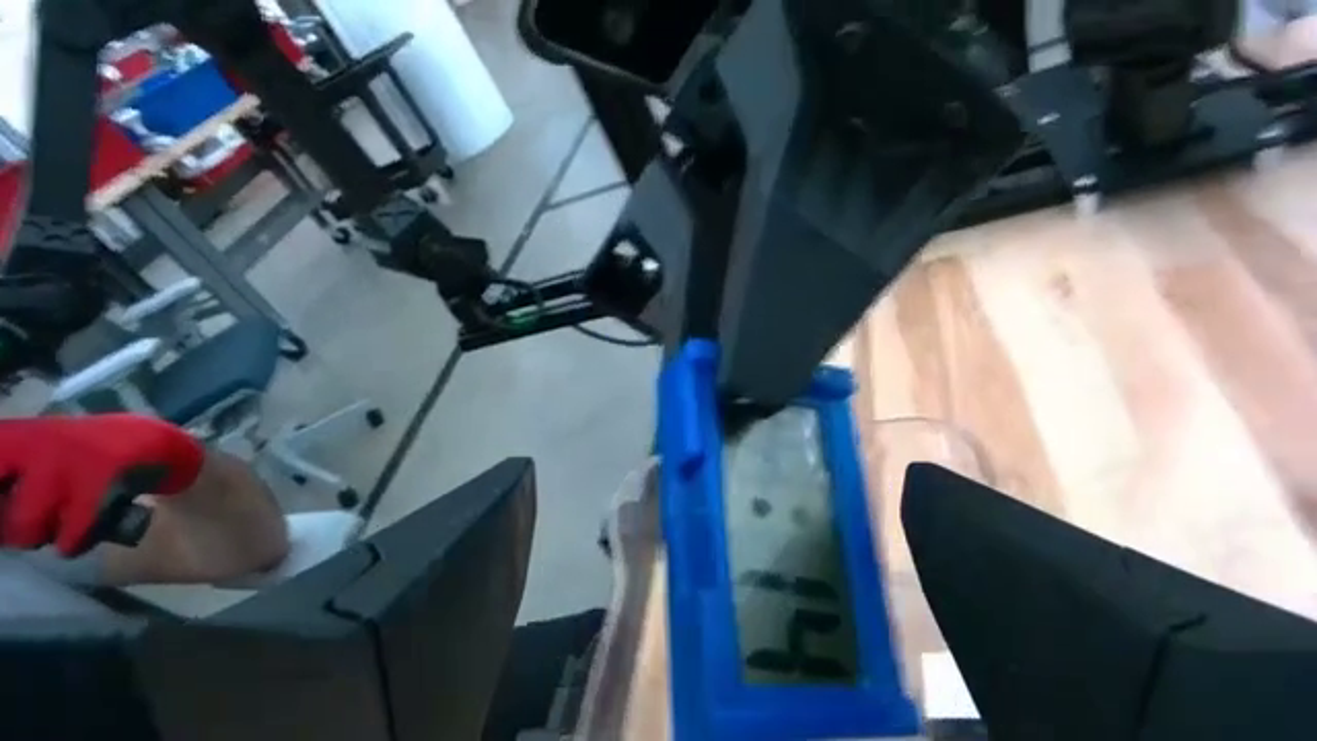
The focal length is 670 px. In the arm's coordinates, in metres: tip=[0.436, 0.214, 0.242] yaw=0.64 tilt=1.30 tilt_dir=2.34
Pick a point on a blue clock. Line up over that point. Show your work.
Blue clock: pixel (785, 669)
Where the gripper would land: (723, 489)
Offset right in the picture ≈ 0.002 m
Offset up in the picture ≈ -0.024 m
Picture right, in the arm's axes = (cos(yaw), sin(yaw)) = (cos(0.64), sin(0.64)) = (0.802, 0.597)
Picture up, in the arm's axes = (-sin(yaw), cos(yaw)) = (-0.597, 0.802)
Move = offset right × picture right + offset up × picture up = 0.002 × (0.802, 0.597) + (-0.024) × (-0.597, 0.802) = (0.016, -0.018) m
New position = tip + move = (0.436, 0.214) + (0.016, -0.018) = (0.452, 0.196) m
Length of the move = √(0.016² + (-0.018)²) = 0.024 m
Lined up to begin with (within 0.02 m)? 0.024 ≥ 0.02, so no
